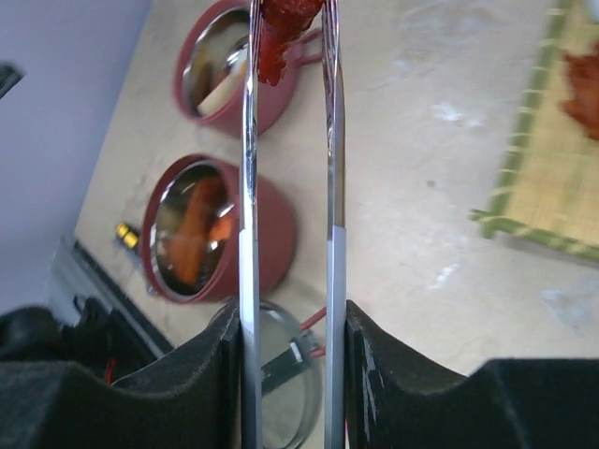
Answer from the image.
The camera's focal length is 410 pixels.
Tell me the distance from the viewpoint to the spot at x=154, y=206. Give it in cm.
About 42.9 centimetres.
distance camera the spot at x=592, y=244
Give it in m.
About 0.252 metres.
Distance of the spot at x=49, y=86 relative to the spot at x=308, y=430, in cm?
About 68.0 centimetres.
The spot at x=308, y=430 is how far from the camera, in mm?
About 365 millimetres.
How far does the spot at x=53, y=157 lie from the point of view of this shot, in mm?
About 727 millimetres.
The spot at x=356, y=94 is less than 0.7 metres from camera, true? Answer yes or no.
Yes.
